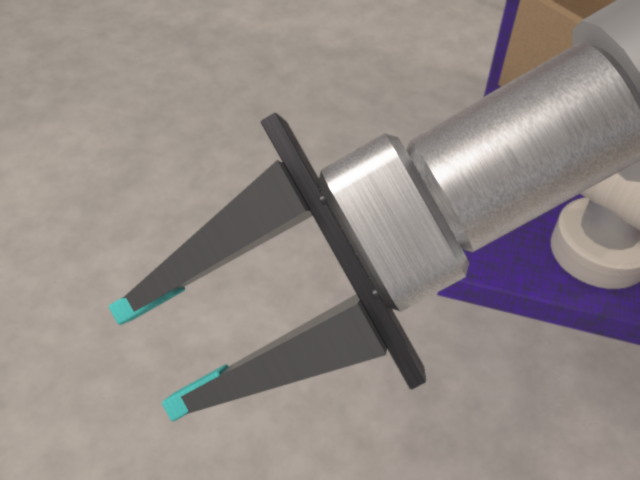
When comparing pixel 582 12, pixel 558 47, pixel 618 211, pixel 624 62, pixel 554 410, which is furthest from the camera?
pixel 554 410

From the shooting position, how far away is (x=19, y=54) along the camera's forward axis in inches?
78.61

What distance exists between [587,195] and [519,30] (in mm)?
262

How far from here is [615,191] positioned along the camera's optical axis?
59.9 cm

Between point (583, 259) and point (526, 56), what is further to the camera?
point (526, 56)

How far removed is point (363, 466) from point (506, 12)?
751 millimetres

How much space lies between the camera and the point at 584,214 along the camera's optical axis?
663 mm

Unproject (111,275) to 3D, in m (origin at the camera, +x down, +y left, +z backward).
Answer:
(0.072, 0.424, -1.489)

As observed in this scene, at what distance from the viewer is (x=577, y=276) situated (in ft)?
2.174

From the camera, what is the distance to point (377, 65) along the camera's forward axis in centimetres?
202.5

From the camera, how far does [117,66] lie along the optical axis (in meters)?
1.976

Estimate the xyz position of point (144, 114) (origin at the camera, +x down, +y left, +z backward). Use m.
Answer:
(-0.315, 0.441, -1.842)

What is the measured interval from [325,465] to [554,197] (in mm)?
1085

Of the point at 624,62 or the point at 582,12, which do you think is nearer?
the point at 624,62

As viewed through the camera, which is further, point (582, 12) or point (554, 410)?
point (554, 410)

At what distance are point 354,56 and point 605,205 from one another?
4.983 ft

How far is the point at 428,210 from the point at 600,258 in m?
0.466

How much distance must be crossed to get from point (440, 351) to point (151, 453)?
55.7 cm

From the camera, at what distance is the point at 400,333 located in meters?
0.230

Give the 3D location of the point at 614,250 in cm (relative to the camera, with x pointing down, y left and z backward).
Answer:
(0.9, -26.0, -64.7)

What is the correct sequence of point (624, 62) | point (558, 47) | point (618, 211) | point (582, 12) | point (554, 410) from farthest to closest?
1. point (554, 410)
2. point (582, 12)
3. point (558, 47)
4. point (618, 211)
5. point (624, 62)

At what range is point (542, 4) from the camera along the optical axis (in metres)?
0.766

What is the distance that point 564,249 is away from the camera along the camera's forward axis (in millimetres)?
663
